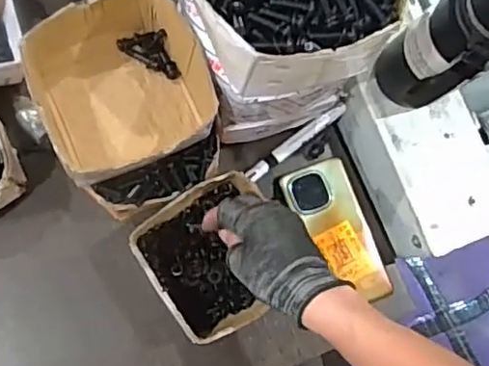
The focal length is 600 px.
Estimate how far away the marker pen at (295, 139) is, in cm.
68.8
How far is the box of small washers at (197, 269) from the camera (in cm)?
62.7
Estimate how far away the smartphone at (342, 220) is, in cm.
67.3
